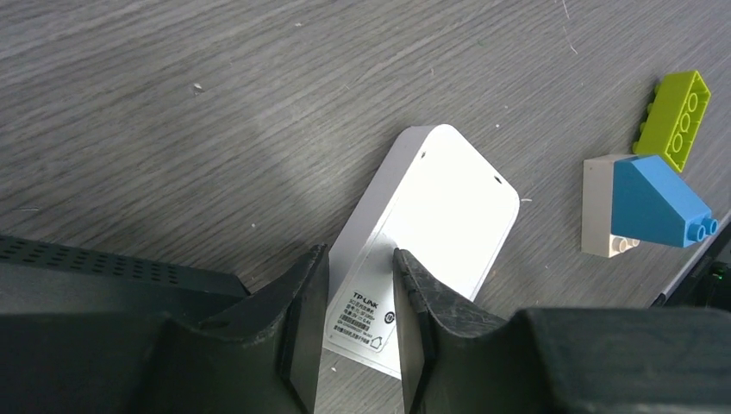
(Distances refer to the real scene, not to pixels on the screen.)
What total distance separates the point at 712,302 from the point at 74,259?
0.470m

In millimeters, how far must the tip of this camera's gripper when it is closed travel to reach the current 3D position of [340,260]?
8

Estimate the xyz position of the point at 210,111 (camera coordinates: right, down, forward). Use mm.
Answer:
(-54, -34, 130)

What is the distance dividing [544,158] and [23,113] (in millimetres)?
237

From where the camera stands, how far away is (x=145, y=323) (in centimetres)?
3.3

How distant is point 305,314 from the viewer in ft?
0.293

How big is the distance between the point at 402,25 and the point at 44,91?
0.431 ft

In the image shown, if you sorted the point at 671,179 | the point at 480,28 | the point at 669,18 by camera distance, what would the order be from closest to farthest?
the point at 480,28 → the point at 671,179 → the point at 669,18

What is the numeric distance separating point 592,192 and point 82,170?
0.881 ft

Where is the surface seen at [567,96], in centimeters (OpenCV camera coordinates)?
(12.3, -6.9, 22.5)

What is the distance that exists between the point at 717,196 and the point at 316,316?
17.27 inches

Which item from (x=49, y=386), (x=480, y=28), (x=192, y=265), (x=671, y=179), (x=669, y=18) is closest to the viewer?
(x=49, y=386)

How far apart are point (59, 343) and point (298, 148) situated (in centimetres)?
12.1

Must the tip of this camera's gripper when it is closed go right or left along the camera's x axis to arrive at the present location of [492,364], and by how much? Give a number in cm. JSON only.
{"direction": "right", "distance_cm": 1.7}

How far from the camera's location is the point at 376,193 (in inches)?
6.17

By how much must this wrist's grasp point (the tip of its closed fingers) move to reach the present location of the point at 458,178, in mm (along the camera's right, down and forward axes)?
(42, -31, 11)

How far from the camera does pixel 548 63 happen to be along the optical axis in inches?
8.38

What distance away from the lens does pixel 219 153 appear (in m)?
0.133

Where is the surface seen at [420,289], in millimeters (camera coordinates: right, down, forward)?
(14, 21, 96)

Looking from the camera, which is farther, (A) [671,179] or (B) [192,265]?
(A) [671,179]

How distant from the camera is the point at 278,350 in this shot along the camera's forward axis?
0.213 feet

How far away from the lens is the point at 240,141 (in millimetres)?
136

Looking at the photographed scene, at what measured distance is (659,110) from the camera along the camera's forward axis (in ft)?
0.858

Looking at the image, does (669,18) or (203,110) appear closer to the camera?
(203,110)

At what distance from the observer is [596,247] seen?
245 mm

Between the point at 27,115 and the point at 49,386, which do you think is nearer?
the point at 49,386

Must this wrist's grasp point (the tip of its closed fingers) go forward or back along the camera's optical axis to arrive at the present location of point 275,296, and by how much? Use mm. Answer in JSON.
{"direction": "back", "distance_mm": 58}
